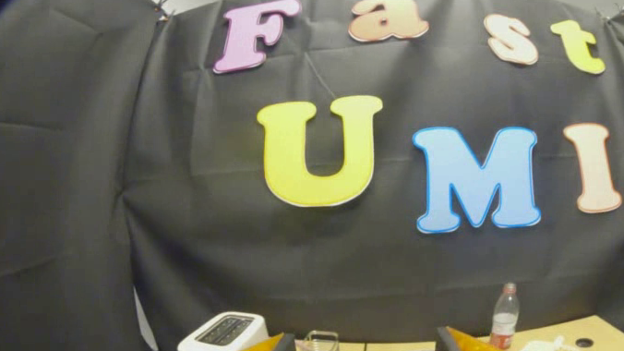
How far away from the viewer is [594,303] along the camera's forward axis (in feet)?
1.691

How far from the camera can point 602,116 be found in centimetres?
59.7

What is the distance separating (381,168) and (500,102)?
428 millimetres

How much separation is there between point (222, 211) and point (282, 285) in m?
0.296

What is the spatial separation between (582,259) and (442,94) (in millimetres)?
710

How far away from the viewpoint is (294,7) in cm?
92.7

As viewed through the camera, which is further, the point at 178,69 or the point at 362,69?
the point at 178,69

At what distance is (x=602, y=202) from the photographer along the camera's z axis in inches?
22.18

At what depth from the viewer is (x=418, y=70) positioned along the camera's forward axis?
2.545 ft

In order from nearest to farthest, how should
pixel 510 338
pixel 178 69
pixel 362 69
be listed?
1. pixel 510 338
2. pixel 362 69
3. pixel 178 69

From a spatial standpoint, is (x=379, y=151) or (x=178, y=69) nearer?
(x=379, y=151)

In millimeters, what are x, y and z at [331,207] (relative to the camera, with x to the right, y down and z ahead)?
(51, 93, 758)

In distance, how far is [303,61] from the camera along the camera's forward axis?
33.85 inches

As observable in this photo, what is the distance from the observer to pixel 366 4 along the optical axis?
871mm

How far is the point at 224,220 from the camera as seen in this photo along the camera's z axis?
82.1 centimetres

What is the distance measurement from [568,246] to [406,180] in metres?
0.543

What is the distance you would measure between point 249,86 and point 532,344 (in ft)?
3.797

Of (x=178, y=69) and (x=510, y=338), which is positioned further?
(x=178, y=69)

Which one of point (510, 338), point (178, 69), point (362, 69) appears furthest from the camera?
point (178, 69)

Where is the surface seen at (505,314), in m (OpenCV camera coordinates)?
(0.440, 0.362, 0.502)

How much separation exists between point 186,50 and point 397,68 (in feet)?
2.545

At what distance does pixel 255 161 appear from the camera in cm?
82.1

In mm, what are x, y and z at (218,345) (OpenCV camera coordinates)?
(-192, 351, 448)
